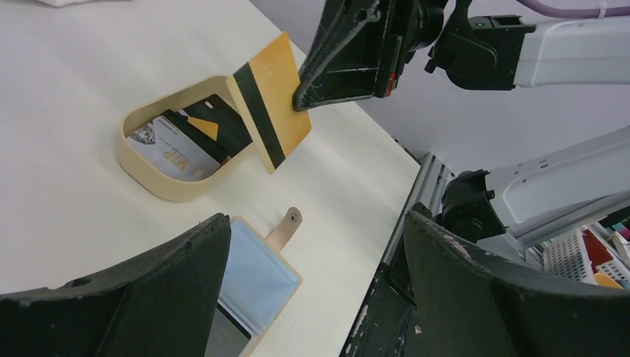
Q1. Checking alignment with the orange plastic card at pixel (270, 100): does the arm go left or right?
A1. left

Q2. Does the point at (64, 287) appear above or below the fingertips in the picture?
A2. Below

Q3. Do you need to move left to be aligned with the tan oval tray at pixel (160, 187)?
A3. Yes

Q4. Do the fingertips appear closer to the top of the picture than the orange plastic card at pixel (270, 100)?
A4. No

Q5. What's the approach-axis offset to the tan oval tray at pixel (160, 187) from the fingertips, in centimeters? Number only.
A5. 10.6

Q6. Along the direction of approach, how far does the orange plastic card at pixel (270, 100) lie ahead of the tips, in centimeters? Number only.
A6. 9.0

